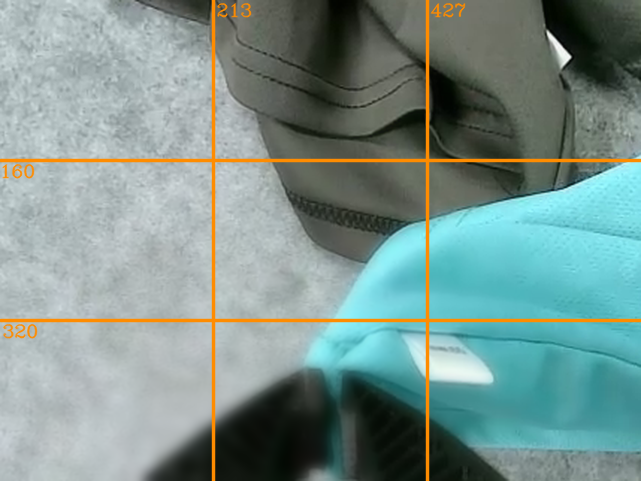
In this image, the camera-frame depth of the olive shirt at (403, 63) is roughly 8.8 inches.
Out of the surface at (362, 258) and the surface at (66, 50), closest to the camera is the surface at (362, 258).
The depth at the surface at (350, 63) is 9.2 inches.
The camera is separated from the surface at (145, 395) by 10.0 inches.
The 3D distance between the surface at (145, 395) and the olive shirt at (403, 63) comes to 5.9 inches.
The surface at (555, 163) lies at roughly 7.7 inches from the camera.
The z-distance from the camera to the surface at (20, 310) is 10.7 inches.
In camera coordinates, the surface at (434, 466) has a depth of 4.0 inches.
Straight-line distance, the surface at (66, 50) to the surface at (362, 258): 5.9 inches.
